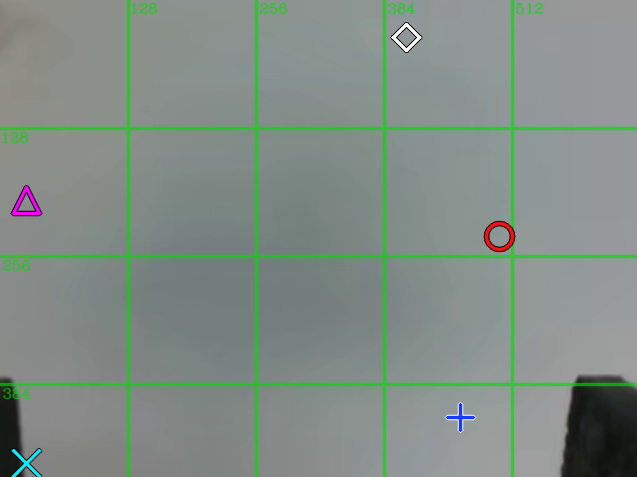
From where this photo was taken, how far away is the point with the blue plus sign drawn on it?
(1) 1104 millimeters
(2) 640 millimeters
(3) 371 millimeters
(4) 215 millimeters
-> (3)
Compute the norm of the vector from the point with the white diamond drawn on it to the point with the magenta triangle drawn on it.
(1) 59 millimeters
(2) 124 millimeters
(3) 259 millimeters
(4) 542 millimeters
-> (3)
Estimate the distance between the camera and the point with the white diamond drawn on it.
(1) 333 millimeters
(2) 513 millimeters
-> (2)
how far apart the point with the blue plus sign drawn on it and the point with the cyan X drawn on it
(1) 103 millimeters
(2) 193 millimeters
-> (2)
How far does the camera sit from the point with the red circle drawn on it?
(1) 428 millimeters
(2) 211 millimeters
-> (1)
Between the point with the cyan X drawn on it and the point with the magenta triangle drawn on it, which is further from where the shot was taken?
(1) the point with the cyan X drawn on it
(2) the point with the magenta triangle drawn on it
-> (2)
